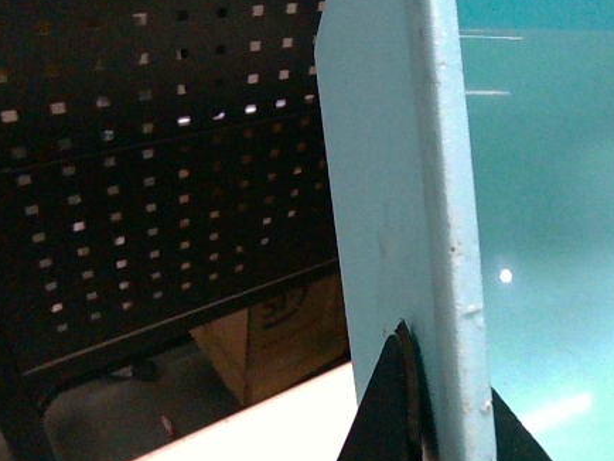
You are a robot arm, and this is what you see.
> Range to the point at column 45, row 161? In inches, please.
20.9 in.
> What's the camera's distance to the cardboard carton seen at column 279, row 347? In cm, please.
155.5 cm.
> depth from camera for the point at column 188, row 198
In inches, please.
24.8 in.
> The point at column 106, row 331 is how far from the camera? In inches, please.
27.2 in.
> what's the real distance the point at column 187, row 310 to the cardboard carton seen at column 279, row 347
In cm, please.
85.3 cm.
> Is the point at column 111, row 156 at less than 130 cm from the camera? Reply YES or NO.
YES.
